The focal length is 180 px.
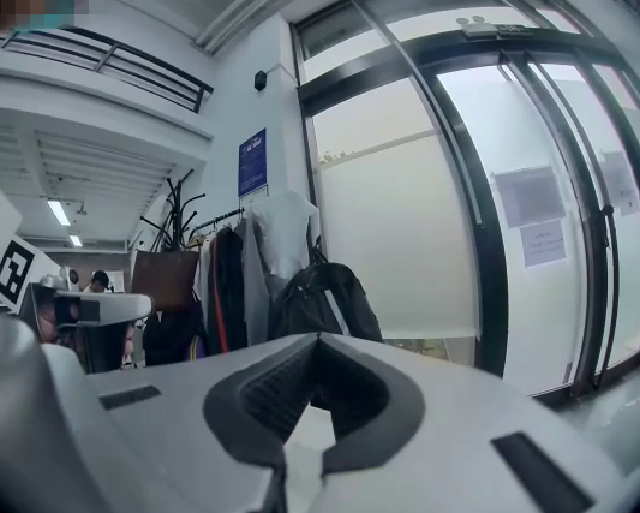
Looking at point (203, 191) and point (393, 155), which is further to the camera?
point (203, 191)

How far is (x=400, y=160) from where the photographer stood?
989 millimetres

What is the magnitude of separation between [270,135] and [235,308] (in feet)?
3.54

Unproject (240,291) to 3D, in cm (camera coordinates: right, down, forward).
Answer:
(-32.3, 14.4, 70.4)

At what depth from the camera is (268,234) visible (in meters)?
0.84

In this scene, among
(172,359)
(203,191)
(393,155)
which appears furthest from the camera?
(203,191)

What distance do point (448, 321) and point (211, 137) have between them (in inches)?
97.79

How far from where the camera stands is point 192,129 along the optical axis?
1.31 m

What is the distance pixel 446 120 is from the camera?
75.9cm

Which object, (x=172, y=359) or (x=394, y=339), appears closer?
(x=172, y=359)

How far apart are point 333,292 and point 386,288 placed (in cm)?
49.5

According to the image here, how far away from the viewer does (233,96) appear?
4.381 ft

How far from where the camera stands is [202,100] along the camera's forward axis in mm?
1630

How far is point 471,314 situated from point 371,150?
115.7 centimetres

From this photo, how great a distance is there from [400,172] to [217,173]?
1.43 m

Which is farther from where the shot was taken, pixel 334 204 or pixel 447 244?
pixel 334 204

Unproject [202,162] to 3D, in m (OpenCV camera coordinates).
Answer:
(-1.188, -0.939, 1.514)

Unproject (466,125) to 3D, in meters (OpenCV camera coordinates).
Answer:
(0.862, -0.756, 0.746)

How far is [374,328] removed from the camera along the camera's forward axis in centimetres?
59.0

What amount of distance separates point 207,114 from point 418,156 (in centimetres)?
233.8

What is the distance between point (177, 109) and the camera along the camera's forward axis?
3.667 feet

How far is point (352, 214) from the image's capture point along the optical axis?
1.15 meters

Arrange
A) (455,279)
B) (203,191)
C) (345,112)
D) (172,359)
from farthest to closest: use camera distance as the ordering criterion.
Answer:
(203,191) > (345,112) > (455,279) > (172,359)
